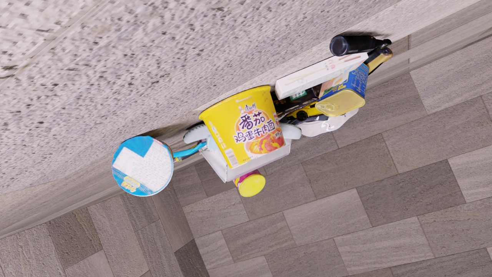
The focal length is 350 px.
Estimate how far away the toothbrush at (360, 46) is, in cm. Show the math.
Edges: (329, 44), (391, 44)
Actual span across the view ≈ 9.2 cm
Span in pixels = 391 - 329 = 62 px
Depth = focal length · actual span / span in pixels = 350 · 9.2 / 62 = 51.9 cm
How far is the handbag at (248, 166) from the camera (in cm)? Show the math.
Edges: (200, 152), (291, 141)
Actual span across the view ≈ 22.7 cm
Span in pixels = √((291 - 200)² + (152 - 141)²) = 92 px
Depth = focal length · actual span / span in pixels = 350 · 22.7 / 92 = 86.4 cm
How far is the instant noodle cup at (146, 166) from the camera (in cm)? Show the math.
Edges: (111, 166), (173, 166)
Actual span across the view ≈ 10.9 cm
Span in pixels = 173 - 111 = 62 px
Depth = focal length · actual span / span in pixels = 350 · 10.9 / 62 = 61.5 cm
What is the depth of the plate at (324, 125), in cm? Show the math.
Edges: (297, 125), (358, 109)
Actual span across the view ≈ 19.2 cm
Span in pixels = √((358 - 297)² + (125 - 109)²) = 63 px
Depth = focal length · actual span / span in pixels = 350 · 19.2 / 63 = 106.7 cm
